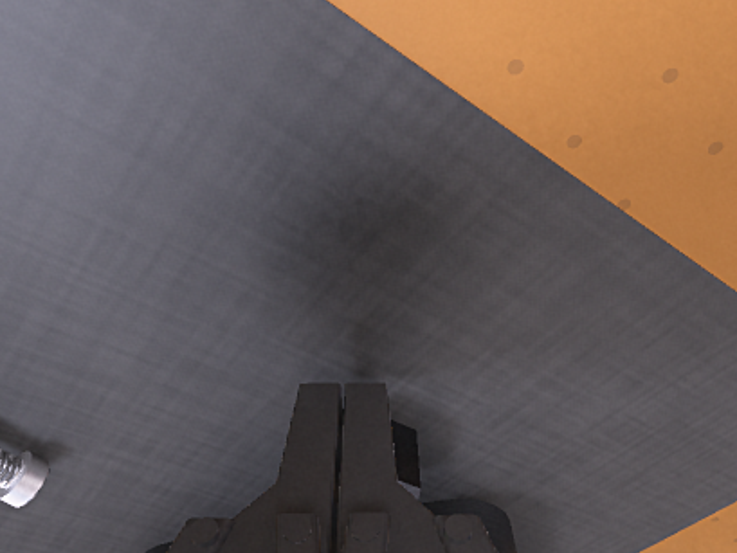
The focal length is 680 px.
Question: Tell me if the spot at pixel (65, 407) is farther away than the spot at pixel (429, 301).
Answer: yes

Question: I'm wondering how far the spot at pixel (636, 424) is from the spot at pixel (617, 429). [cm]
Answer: 0.5

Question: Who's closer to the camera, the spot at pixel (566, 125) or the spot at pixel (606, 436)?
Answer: spot at pixel (566, 125)

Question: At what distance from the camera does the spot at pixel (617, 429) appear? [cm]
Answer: 17.3

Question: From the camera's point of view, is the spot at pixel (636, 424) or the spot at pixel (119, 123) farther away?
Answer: spot at pixel (636, 424)

